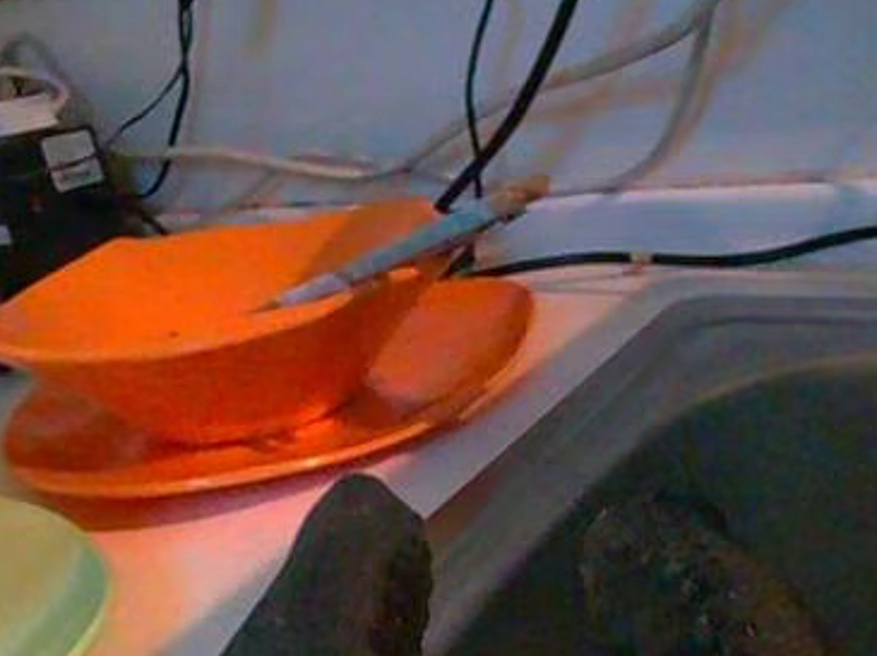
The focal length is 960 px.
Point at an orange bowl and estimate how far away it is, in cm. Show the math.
Location: (222, 356)
Edges: (11, 363), (411, 307)
Size in pixels = √((411 - 11)² + (363 - 307)²) = 404 px
Actual size ≈ 12.9 cm
Distance = focal length · actual size / size in pixels = 960 · 12.9 / 404 = 30.7 cm
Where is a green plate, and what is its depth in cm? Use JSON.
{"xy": [13, 594], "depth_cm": 26.5}
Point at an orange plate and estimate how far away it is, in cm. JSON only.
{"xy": [68, 445], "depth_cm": 36.3}
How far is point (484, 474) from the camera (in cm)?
30.5
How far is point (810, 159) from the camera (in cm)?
42.4
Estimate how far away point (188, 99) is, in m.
0.61
